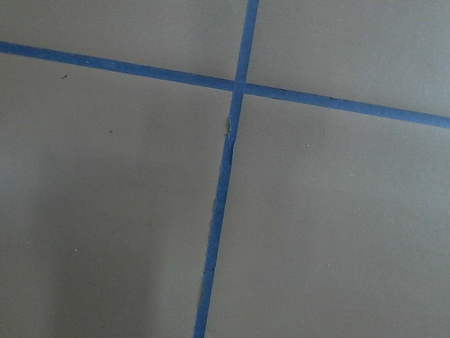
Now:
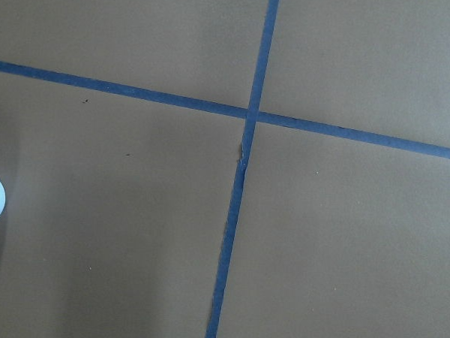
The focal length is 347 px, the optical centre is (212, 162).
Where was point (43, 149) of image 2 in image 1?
[21, 127]
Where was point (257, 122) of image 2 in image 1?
[245, 95]
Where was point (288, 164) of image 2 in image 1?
[278, 138]
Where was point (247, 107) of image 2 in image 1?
[233, 78]
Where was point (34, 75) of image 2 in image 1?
[9, 50]
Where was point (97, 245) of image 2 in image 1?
[81, 226]
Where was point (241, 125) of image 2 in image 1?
[228, 97]
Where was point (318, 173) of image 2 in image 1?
[309, 145]
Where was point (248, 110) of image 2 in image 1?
[235, 81]
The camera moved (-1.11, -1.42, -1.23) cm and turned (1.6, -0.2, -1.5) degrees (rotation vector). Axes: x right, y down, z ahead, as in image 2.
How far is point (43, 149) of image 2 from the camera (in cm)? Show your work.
Same point in image 1: (21, 127)
Lens distortion: small
Corrected for the turn = (21, 127) rotated by (-1.6, 0.2, 1.5) degrees = (24, 132)
Shift in x = 24 − 43 = -19 px
Pixels from centre = 24 − 212 = -188 px
Depth = (focal length × move right − pixels from centre × move ahead) ÷ shift = (347 × (-1.11) − (-188) × (-1.23)) ÷ (-19) = (-385.17 − 231.24) ÷ (-19) = -616.41 ÷ (-19) = 32.4 cm
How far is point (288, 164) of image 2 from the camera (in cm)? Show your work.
Same point in image 1: (278, 138)
Lens distortion: small
Corrected for the turn = (278, 138) rotated by (-1.6, 0.2, 1.5) degrees = (280, 149)
Shift in y = 149 − 164 = -15 px
Pixels from centre = 149 − 162 = -13 px
Depth = (focal length × move down − pixels from centre × move ahead) ÷ shift = (347 × (-1.42) − (-13) × (-1.23)) ÷ (-15) = (-492.74 − 15.99) ÷ (-15) = -508.73 ÷ (-15) = 33.9 cm
